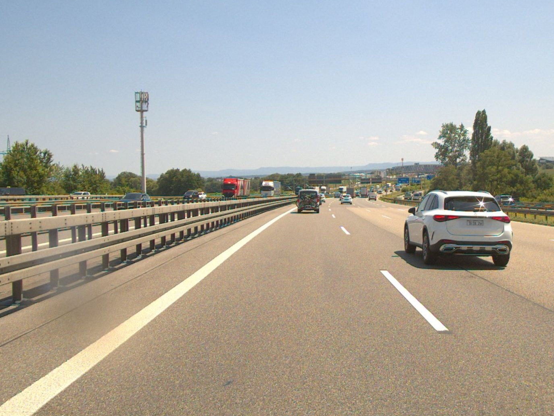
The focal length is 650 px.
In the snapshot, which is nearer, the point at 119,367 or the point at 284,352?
the point at 119,367

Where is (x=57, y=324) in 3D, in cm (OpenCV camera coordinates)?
(-258, 131, 790)

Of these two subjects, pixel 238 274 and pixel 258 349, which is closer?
pixel 258 349

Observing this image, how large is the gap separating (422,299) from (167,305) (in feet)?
12.2

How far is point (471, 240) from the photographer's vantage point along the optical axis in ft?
41.2

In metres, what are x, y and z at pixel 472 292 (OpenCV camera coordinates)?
(3.18, 1.31, 10.44)

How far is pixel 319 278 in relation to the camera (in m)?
12.2

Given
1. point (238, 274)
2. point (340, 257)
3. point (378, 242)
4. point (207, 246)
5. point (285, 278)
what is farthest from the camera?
point (378, 242)

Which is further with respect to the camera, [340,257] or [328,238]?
[328,238]

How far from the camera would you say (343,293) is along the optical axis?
1034cm

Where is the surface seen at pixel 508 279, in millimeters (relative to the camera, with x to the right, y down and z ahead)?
(4353, 1291, 12068)

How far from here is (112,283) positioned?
11567mm

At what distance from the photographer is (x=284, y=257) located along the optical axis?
1590 cm

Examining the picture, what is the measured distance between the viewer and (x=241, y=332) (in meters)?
7.43

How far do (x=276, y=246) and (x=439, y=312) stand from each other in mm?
10878

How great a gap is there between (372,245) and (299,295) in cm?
1006

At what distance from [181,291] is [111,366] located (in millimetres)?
4549

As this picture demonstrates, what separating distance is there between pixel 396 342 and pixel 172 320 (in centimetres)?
285

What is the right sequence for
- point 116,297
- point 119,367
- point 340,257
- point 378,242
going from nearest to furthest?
point 119,367, point 116,297, point 340,257, point 378,242

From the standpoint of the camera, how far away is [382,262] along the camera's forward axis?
14.9 metres

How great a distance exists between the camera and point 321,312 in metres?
8.61

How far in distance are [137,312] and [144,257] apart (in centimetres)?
721

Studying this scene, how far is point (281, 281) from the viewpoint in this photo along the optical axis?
38.4ft
